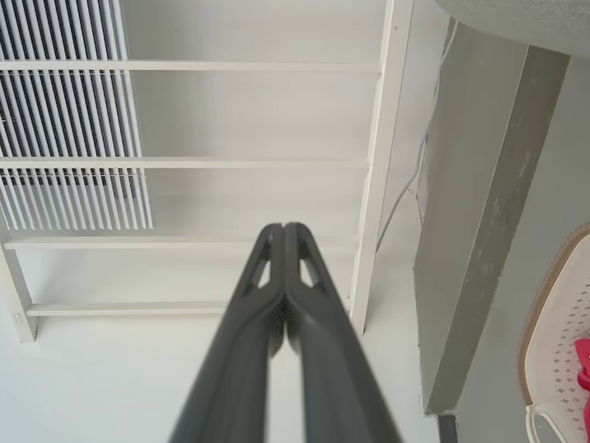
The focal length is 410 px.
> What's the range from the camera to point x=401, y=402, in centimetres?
106.2 centimetres
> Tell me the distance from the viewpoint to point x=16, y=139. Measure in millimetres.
819 millimetres
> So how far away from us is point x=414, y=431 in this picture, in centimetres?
104.4 centimetres
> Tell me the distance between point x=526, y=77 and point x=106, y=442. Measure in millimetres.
1191 millimetres
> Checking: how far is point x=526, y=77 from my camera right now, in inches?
25.6 inches
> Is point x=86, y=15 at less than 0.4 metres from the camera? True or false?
False
